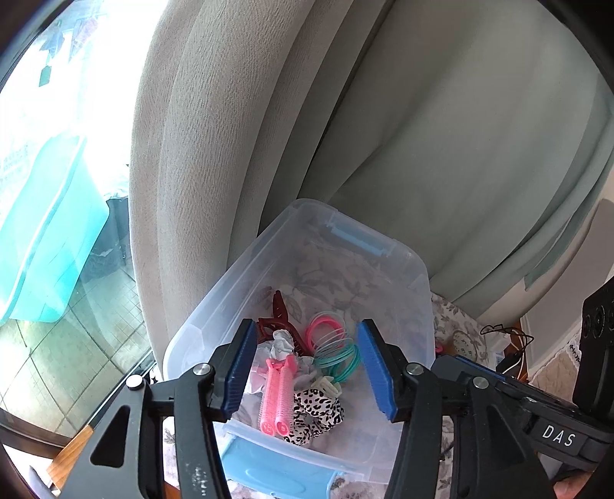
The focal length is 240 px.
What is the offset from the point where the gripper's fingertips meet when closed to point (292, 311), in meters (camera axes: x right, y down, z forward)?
(-0.021, 0.042, 0.244)

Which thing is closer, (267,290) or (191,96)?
(191,96)

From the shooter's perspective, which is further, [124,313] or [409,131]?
[124,313]

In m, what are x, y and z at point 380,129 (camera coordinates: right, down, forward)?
(0.132, -0.238, 0.353)

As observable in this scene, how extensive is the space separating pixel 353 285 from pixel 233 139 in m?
0.39

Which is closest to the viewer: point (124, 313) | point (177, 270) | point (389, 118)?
point (177, 270)

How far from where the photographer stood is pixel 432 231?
17.23 inches

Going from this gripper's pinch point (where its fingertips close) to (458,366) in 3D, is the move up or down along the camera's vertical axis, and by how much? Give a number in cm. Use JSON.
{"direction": "down", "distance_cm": 2.6}

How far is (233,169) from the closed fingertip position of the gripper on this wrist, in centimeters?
11.2

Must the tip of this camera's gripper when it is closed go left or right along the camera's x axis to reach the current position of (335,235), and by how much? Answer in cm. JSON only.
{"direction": "right", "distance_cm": 4.3}

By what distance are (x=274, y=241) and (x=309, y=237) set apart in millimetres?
99

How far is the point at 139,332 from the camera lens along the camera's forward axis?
68.5 centimetres

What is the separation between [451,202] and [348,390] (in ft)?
1.25

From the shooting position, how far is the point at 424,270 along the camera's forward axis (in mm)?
294

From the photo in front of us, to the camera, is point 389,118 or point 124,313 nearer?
point 389,118

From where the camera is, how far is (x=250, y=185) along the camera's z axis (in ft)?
0.69

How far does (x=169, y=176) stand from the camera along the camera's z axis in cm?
12.9

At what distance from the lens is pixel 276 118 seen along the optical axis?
17.1 cm

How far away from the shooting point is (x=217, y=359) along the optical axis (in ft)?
0.28

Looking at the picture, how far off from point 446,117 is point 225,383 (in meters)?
0.43

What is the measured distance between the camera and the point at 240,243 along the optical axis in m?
0.25

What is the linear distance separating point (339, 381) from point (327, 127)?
1.361 ft

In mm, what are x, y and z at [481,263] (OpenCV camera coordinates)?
(384, -1, 410)

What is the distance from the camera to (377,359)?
3.42 inches

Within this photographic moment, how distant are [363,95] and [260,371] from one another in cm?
43.8

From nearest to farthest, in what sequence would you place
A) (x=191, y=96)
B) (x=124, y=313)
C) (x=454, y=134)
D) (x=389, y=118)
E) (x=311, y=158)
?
(x=191, y=96) → (x=454, y=134) → (x=389, y=118) → (x=311, y=158) → (x=124, y=313)

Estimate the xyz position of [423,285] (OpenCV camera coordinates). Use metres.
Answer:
(0.148, 0.027, 0.269)
